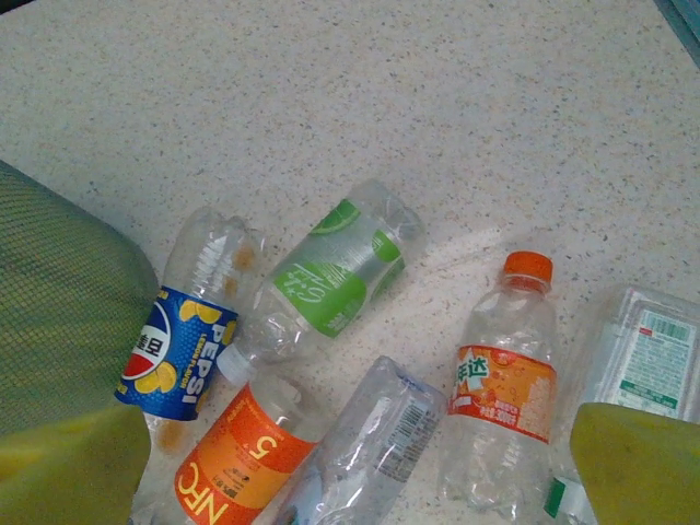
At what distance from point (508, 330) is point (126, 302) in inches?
10.00

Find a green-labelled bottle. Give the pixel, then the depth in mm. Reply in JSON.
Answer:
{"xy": [334, 273], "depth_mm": 265}

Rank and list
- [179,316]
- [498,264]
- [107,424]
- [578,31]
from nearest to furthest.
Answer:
[107,424] → [179,316] → [498,264] → [578,31]

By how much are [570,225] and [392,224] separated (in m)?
0.13

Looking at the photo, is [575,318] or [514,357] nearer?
[514,357]

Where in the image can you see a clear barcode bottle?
(366, 438)

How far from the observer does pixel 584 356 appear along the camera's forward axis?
0.24 meters

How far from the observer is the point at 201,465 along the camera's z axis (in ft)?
0.81

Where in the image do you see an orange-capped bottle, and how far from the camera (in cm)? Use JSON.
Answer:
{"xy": [505, 383], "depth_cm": 23.4}

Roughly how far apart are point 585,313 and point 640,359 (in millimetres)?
69

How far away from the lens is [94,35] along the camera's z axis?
1.438 feet

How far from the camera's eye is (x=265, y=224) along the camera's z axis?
0.35 meters

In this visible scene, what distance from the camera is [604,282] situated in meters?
0.29

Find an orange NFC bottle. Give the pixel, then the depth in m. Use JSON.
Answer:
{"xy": [235, 465], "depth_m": 0.240}

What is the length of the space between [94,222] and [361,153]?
21.0 centimetres

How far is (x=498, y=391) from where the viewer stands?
233 mm

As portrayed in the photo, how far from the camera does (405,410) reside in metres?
0.24

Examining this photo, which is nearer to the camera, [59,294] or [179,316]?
[59,294]

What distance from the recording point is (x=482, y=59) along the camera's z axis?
1.147 feet

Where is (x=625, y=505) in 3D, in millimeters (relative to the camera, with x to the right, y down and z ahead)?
(50, 43, 77)

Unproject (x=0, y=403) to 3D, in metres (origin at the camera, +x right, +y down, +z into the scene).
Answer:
(-0.171, 0.066, 0.206)

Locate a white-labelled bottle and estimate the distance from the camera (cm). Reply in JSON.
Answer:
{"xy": [645, 356], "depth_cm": 22.0}

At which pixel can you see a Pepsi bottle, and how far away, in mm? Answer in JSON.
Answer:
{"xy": [186, 328], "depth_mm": 275}
